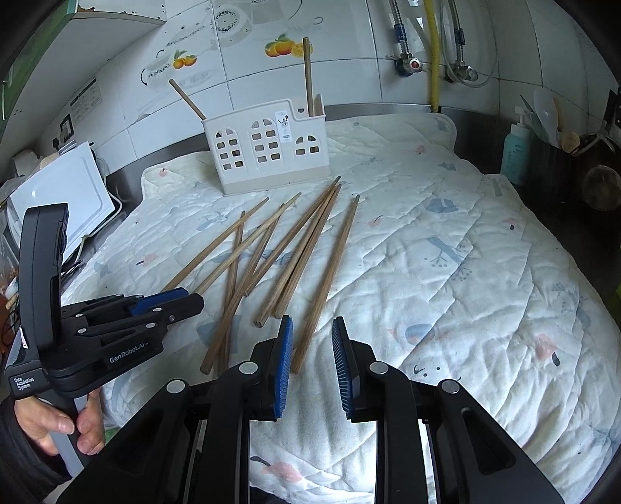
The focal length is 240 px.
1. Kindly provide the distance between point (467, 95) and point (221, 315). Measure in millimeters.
~650 mm
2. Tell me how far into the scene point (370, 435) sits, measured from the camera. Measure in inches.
Around 4.0 in.
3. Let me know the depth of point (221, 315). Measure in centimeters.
It's about 18.7 cm away.
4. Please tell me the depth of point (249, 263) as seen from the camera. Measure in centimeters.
22.8 cm, roughly.
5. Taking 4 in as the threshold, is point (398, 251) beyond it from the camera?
yes
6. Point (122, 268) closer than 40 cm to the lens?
yes
